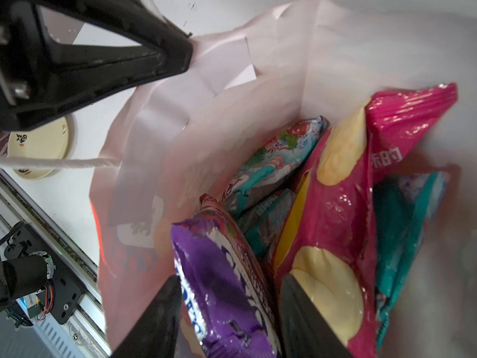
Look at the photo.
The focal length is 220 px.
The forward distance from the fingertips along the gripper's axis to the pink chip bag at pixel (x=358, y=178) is 0.04 meters.
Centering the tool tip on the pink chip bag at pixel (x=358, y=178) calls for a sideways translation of 0.07 meters right.
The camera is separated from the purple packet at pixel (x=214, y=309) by 0.09 meters.
